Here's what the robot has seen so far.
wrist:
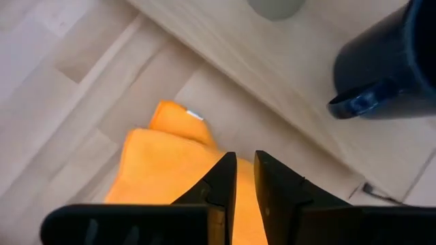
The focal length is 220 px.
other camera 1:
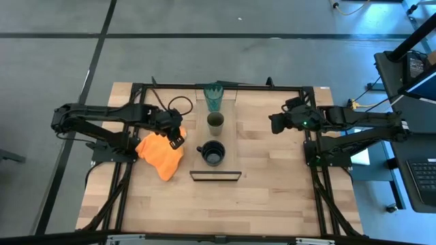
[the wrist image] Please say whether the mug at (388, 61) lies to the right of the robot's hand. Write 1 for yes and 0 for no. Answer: 1
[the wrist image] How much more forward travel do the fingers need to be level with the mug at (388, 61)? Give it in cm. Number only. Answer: 6.2
